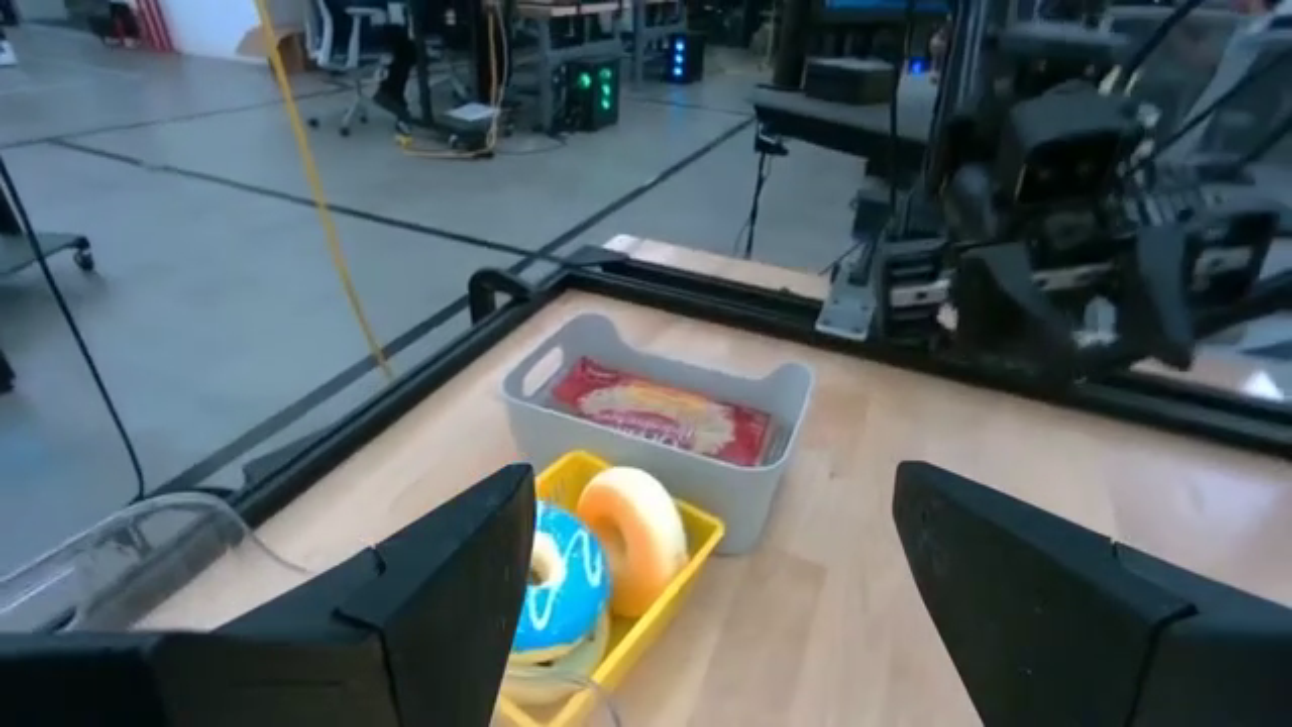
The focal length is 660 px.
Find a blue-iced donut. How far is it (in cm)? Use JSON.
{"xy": [568, 594], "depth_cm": 31.6}
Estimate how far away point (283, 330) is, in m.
2.237
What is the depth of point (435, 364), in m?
0.568
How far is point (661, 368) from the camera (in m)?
0.517
